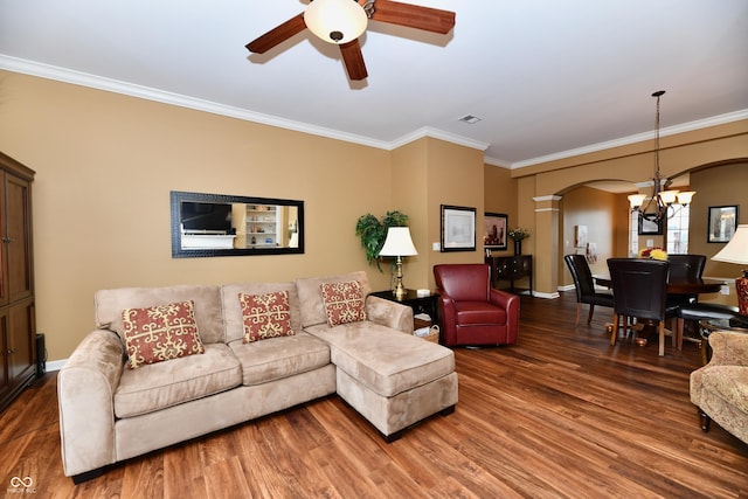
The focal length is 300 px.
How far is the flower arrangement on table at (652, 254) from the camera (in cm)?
369.1
